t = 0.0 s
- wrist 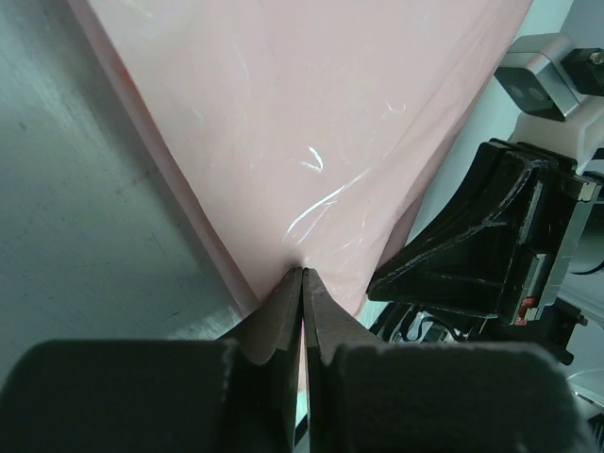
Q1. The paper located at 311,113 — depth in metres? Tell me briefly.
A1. About 0.135 m.

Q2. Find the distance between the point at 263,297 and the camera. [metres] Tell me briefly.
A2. About 0.152 m from the camera.

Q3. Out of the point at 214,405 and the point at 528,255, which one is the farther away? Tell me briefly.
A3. Looks like the point at 528,255.

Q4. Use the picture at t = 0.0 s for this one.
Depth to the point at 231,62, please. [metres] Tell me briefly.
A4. Somewhere near 0.094 m.

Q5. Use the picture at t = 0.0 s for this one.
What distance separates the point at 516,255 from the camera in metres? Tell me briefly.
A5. Close to 0.219 m.

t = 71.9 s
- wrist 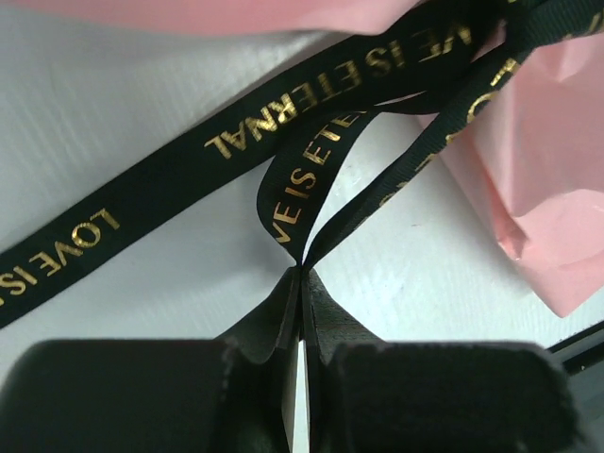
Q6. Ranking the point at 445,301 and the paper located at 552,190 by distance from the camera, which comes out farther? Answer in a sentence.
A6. The point at 445,301 lies farther out.

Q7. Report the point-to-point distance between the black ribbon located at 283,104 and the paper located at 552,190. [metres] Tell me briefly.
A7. Looks like 0.093 m.

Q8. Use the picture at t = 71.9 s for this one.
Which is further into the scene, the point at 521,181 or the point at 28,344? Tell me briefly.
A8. Looks like the point at 28,344.

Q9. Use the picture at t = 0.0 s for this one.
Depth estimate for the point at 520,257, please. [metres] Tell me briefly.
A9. Somewhere near 0.218 m.

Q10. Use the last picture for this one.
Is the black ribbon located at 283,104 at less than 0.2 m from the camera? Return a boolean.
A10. true

